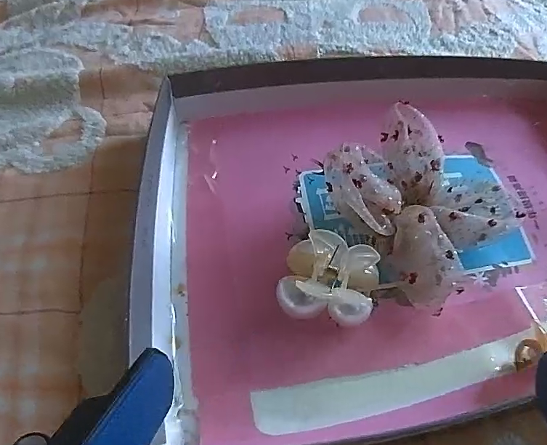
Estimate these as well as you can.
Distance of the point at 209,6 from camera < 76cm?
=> yes
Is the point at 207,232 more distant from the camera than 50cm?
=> no
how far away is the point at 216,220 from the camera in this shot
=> around 24.7cm
